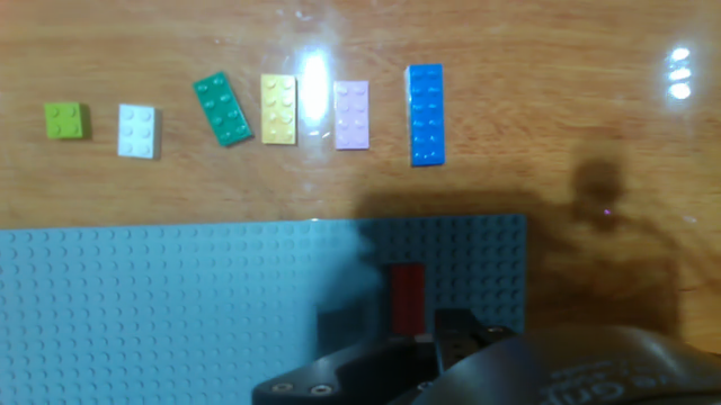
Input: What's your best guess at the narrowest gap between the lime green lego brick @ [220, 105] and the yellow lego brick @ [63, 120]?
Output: ~5.3 centimeters.
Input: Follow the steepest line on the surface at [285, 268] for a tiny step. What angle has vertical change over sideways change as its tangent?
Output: ~0°.
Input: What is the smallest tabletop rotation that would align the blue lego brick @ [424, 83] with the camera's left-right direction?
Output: ~85°.
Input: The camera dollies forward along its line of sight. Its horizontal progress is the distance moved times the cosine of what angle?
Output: ~82°.
